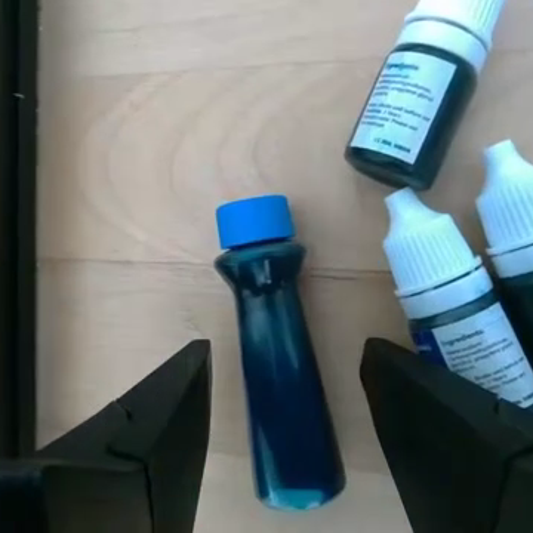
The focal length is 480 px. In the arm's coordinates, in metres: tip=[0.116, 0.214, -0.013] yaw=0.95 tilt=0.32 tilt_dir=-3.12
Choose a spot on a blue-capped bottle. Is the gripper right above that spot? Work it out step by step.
Blue-capped bottle: at (274, 356)
Spot straight below the gripper: (286, 355)
Gap right in the image: about -0.002 m
Gap up in the image: about 0.002 m
Image right, in the arm's axes = (cos(yaw), sin(yaw)) = (cos(0.95), sin(0.95)) = (0.582, 0.813)
Image up, in the arm's axes = (-sin(yaw), cos(yaw)) = (-0.813, 0.582)
Move = gap right * image right + gap up * image up = -0.002 * (0.582, 0.813) + 0.002 * (-0.813, 0.582) = (-0.003, 0.000) m
Target = tip + move = (0.116, 0.214) + (-0.003, 0.000) = (0.113, 0.214) m
Length of the move = sqrt((-0.003)^2 + 0.000^2) = 0.003 m
Lined up (within 0.02 m)? 0.003 < 0.02, so yes
